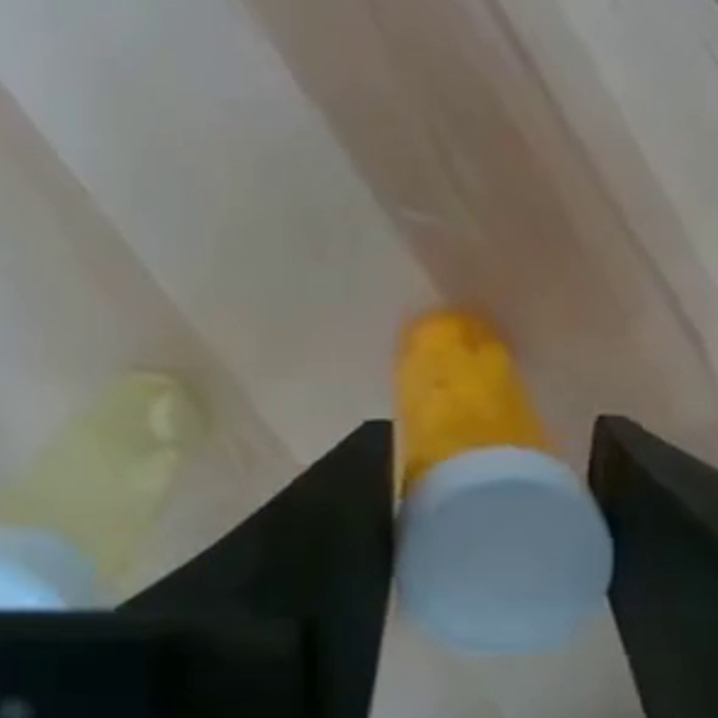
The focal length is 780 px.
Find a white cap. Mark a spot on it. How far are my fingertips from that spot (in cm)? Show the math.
Where the fingertips would meet: at (492, 451), depth ≈ 10.9 cm
White cap: at (502, 531), depth ≈ 8.9 cm
Forward = object depth - fingertip depth = 8.9 - 10.9 = -2.0 cm
Right of the fingertips ≈ -0.1 cm
Down from the fingertips ≈ 0.6 cm
Straight-line distance = √(forward² + right² + down²) = √((-2.0)² + (-0.1)² + 0.6²) = 2.1 cm
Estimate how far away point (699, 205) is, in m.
0.14
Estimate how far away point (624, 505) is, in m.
0.09
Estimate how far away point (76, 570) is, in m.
0.10
